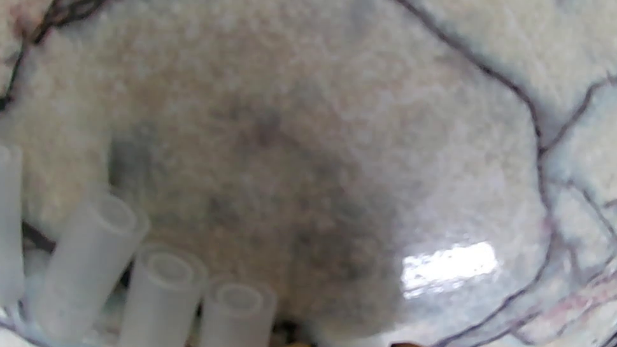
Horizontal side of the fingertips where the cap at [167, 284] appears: left
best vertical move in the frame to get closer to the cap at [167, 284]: up
